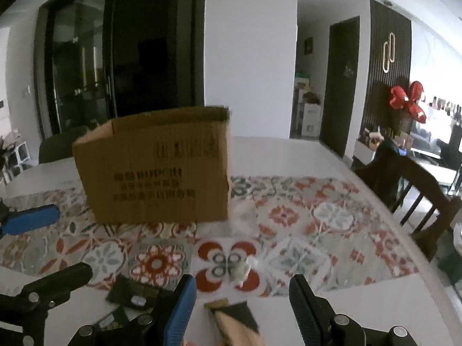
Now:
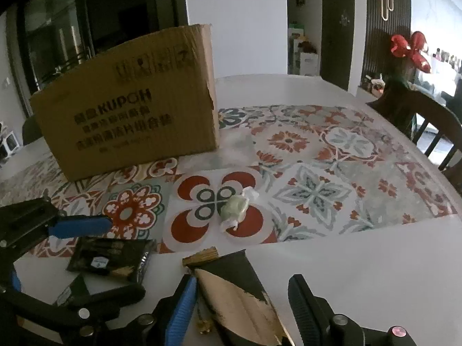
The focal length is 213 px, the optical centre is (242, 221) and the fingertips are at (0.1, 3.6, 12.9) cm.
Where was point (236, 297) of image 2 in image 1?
[241, 329]
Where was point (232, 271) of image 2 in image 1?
[238, 313]
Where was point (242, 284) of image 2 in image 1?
[245, 322]
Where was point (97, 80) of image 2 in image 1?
[139, 151]
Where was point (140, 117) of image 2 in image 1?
[170, 188]
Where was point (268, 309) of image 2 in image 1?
[260, 338]
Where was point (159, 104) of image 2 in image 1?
[187, 180]
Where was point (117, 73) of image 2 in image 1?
[157, 150]
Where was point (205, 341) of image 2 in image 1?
out of view
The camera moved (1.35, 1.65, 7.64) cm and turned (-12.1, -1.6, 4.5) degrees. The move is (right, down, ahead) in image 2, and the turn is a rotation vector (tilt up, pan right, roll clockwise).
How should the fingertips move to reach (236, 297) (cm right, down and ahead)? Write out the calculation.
Match in image 1: (241, 329)
Lens distortion: too large to triangulate
Depth by eye ≈ 11.5 cm
Right of the camera ≈ -0.4 cm
Down from the camera ≈ 4.3 cm
From the fingertips = (right, down, depth) - fingertips = (-0.4, 4.3, 11.5) - (0.1, 3.6, 12.9) = (-0.5, 0.7, -1.4) cm
Between the fingers? yes
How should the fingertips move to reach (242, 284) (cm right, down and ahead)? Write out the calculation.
Match in image 1: (245, 322)
Lens distortion: small
Corrected for the turn = (245, 322) rotated by (12.1, 1.6, -4.5) degrees = (256, 271)
Disparity in x = 256 - 242 = 14 px
Pixels from centre = 256 - 242 = 14 px
Depth = (focal length × move right - pixels from centre × move ahead) / disparity = (213 × 1.35 - 14 × 7.64) / 14 = (287.55 - 106.96) / 14 = 180.59 / 14 = 12.9 cm
Right of the camera ≈ 0.0 cm
Down from the camera ≈ 4.0 cm
From the fingertips = (right, down, depth) - fingertips = (0.0, 4.0, 12.9) - (0.1, 3.6, 12.9) = (-0.1, 0.4, 0.0) cm
Between the fingers? yes
